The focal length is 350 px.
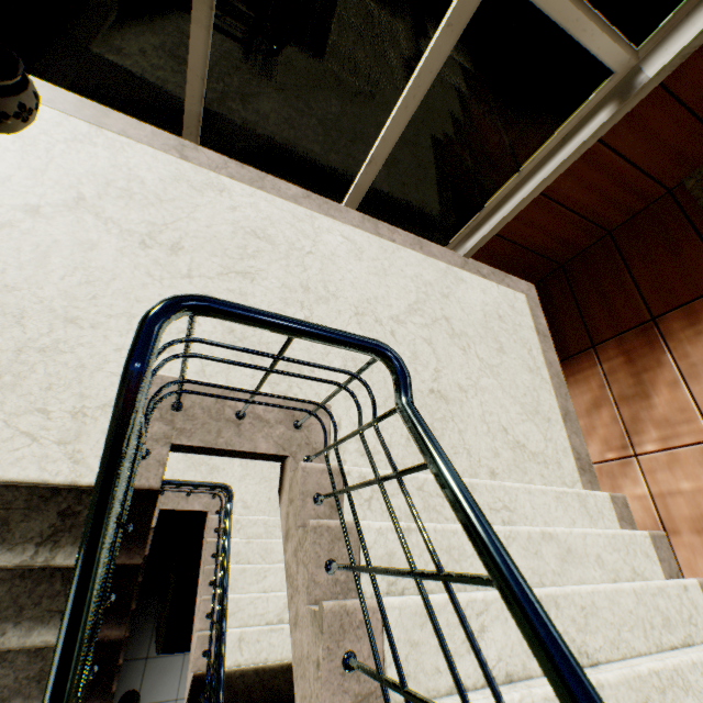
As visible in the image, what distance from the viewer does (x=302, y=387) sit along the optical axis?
7.02 feet

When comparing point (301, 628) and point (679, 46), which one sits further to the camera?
point (679, 46)

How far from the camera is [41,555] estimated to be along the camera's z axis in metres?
1.46

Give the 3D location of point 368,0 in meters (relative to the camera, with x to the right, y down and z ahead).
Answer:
(0.10, -2.07, 2.08)

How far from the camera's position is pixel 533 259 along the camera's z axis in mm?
3691

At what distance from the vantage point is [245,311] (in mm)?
1060

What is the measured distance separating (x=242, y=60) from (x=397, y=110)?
109cm

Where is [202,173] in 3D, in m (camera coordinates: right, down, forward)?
(-1.08, -1.29, 2.54)

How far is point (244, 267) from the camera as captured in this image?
2.34 metres

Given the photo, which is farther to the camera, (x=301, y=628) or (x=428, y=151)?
(x=428, y=151)

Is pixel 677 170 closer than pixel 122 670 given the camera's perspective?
Yes

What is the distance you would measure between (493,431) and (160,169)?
304 centimetres

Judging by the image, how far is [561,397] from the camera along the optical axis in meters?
3.31

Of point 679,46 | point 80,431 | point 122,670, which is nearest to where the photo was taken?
point 80,431

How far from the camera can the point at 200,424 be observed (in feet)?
5.86

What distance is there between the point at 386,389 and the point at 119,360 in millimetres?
1560

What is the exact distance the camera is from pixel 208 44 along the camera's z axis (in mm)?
2209

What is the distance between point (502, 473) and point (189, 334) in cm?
234

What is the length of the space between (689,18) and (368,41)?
6.28 ft

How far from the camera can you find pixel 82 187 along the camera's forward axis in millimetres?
2076

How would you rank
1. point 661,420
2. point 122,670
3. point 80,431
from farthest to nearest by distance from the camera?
1. point 122,670
2. point 661,420
3. point 80,431

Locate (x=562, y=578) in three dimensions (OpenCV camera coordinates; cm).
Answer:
(117, 125, 194)

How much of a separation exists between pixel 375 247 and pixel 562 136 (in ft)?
5.48
